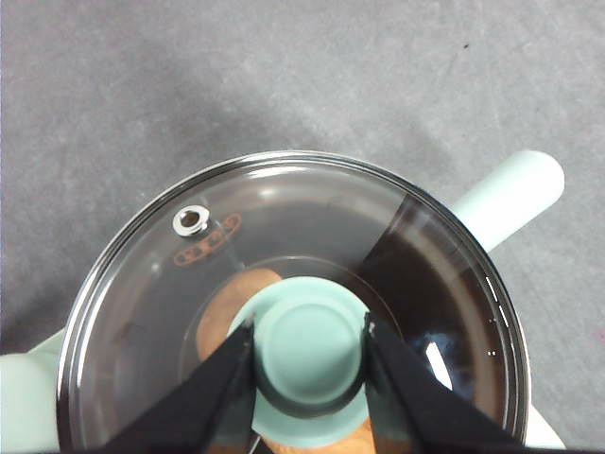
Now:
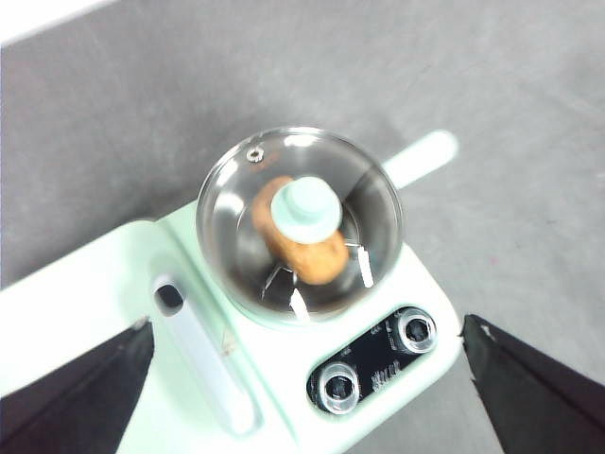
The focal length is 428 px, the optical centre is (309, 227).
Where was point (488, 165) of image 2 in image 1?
[575, 182]
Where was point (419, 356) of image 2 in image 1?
out of view
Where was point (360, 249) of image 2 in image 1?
hidden
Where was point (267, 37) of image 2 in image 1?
[230, 17]
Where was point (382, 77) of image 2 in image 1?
[403, 61]
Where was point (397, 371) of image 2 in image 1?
out of view
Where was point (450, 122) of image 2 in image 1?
[511, 120]
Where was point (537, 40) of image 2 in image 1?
out of view
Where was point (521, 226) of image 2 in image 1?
out of view
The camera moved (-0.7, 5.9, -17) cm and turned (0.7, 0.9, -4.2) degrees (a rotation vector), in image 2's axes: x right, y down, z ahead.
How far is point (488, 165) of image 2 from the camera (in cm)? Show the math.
Match in image 1: (575, 182)
Lens distortion: small
Without the rotation = (575, 182) rotated by (-0.7, -0.9, 4.2) degrees = (568, 207)
Disparity in x = 568 - 488 = 80 px
Pixels from centre = 568 - 309 = 259 px
Depth = (focal length * move right - pixels from centre * move ahead) / disparity = (428 * (-0.7) - 259 * (-17)) / 80 = (-299.6 - (-4403)) / 80 = 4103.4 / 80 = 51.3 cm
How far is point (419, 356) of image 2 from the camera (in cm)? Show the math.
Match in image 1: out of view, so can't triangulate
Estimated depth ~ 38.0 cm
